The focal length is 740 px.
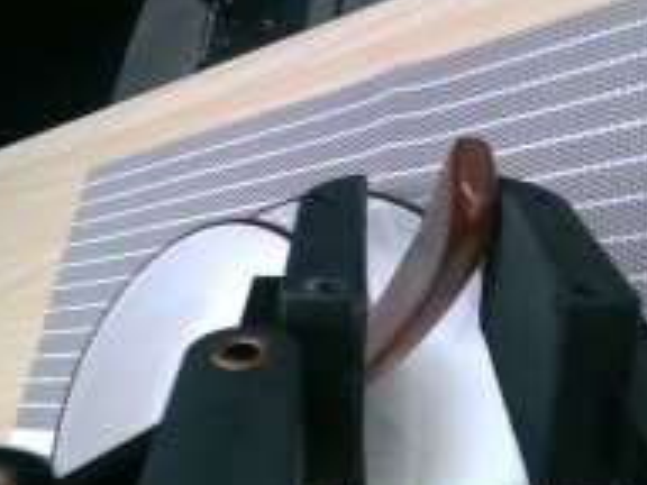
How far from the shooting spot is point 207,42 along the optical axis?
5.110 ft

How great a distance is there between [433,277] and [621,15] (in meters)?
0.181

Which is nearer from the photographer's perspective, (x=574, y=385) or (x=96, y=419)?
(x=574, y=385)

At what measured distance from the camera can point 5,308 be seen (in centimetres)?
44.8

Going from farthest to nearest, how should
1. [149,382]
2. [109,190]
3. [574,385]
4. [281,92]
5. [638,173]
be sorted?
[109,190], [281,92], [149,382], [638,173], [574,385]

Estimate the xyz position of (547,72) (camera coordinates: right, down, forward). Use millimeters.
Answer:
(80, -60, 253)

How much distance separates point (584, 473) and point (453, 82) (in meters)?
0.220

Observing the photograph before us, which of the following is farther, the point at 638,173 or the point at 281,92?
the point at 281,92

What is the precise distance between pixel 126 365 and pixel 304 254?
0.170 m

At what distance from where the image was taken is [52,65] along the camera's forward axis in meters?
1.309

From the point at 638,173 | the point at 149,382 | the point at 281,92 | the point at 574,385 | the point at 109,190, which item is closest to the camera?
the point at 574,385

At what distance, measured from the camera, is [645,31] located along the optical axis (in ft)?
0.765

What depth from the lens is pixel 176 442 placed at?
0.196 ft

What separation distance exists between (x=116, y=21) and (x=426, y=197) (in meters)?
1.305

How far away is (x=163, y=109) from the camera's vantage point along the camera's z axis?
1.350 ft

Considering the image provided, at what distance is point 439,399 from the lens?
227mm

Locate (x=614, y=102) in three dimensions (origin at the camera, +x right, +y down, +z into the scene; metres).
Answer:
(0.095, -0.046, 0.232)

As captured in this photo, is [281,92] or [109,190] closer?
[281,92]

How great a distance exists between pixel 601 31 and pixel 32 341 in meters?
0.332

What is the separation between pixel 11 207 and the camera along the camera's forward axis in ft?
1.611

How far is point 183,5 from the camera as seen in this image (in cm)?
155.6

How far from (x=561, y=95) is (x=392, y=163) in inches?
2.77

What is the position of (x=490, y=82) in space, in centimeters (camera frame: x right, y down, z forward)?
(6.3, -6.0, 26.8)
